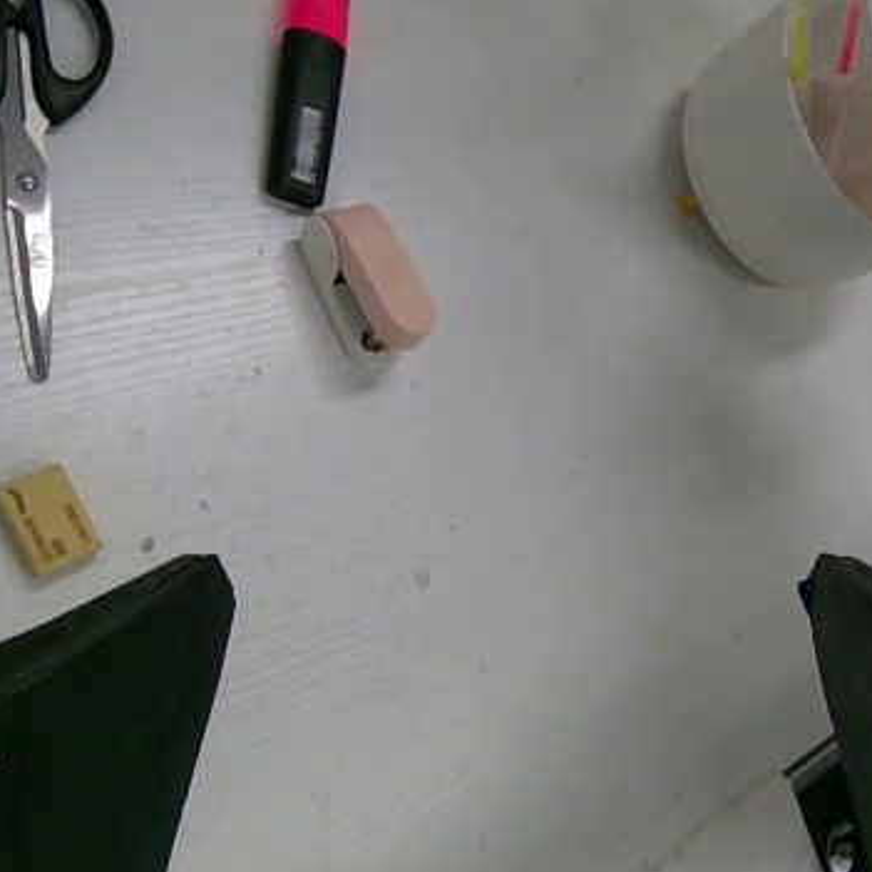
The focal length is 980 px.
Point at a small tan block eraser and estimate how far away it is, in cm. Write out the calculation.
Pixel: (43, 515)
Edge pixels: (23, 478), (72, 565)
Span in the image = sqrt((72 - 23)^2 + (565 - 478)^2) = 100 px
Real span: about 3.2 cm
Distance = focal length * real span / span in the image = 980 * 3.2 / 100 = 31.4 cm
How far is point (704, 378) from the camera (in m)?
0.520
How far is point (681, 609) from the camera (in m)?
0.478
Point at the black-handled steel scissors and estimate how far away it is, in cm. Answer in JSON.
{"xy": [11, 83], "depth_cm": 34.2}
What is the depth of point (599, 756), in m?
0.434
